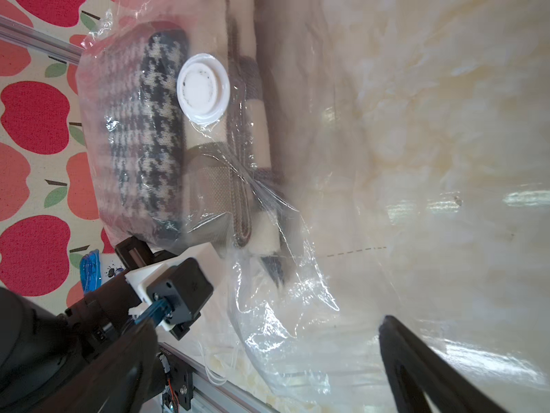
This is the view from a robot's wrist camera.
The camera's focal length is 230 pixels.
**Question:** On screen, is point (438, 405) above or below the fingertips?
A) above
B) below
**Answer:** B)

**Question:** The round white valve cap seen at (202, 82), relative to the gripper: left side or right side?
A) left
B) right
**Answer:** A)

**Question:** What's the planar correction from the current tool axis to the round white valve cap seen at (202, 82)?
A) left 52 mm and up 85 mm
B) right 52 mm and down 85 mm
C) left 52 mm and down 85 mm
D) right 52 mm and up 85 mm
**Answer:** A)

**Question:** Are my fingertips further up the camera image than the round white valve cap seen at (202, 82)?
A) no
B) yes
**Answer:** A)

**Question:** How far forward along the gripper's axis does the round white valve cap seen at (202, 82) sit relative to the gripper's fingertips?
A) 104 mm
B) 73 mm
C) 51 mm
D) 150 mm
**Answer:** D)

